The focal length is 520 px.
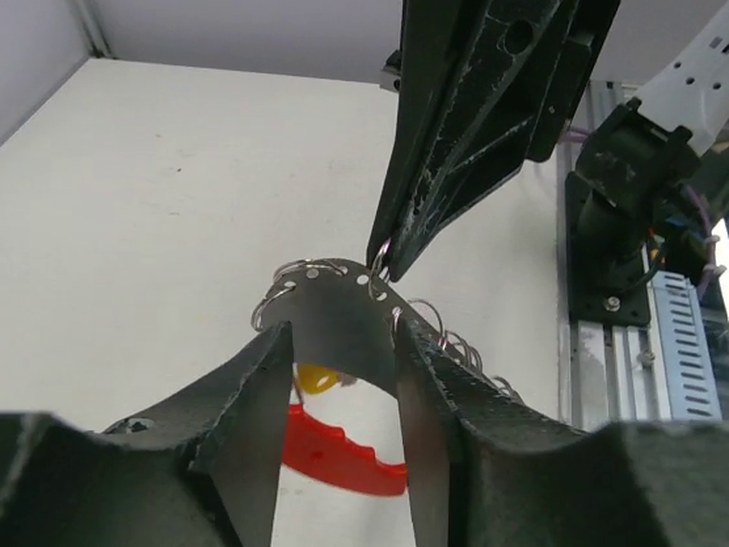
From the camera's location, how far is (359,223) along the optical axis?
0.56 metres

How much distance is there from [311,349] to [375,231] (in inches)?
1.79

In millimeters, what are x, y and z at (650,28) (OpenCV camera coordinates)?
(364, -312, 656)

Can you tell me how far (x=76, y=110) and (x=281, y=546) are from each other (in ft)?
2.09

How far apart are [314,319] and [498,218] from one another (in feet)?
1.39

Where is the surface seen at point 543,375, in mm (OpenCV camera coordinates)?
(152, 87, 444)

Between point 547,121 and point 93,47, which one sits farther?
point 93,47

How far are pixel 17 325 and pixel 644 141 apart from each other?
0.58 m

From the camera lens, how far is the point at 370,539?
14.46 inches

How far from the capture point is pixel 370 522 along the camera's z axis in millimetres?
374

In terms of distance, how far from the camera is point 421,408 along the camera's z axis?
3.75 inches

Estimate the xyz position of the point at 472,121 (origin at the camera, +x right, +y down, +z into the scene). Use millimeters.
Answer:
(33, -46, 156)

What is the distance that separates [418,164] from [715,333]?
0.44 metres

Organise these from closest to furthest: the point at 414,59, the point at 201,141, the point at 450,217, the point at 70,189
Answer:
the point at 414,59 < the point at 450,217 < the point at 70,189 < the point at 201,141

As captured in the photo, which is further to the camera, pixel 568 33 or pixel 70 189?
pixel 70 189

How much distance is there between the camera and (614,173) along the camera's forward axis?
1.417ft

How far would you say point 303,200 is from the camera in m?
0.58

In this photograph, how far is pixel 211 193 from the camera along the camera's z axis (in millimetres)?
587

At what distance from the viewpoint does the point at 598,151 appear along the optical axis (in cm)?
43.9

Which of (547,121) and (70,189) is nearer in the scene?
(547,121)

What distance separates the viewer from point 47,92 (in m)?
0.73

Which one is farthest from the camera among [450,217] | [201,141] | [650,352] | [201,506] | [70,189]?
[201,141]

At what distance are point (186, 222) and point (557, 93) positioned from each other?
1.510ft
